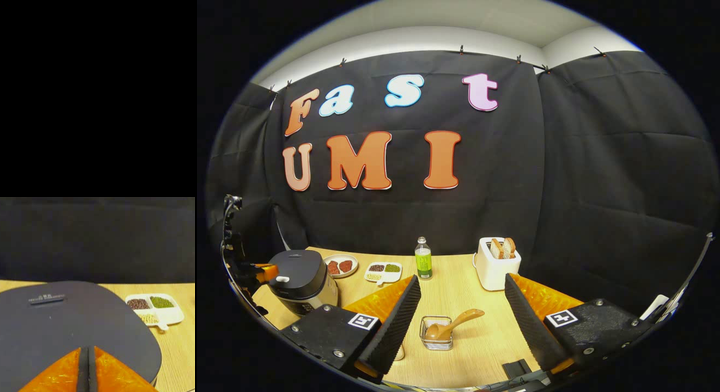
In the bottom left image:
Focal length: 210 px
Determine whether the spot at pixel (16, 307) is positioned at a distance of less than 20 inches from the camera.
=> Yes
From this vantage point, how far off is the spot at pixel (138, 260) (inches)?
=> 28.7 inches
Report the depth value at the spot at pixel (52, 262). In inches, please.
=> 29.8 inches
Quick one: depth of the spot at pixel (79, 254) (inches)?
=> 28.5 inches
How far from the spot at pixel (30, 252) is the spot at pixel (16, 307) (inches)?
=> 20.2 inches
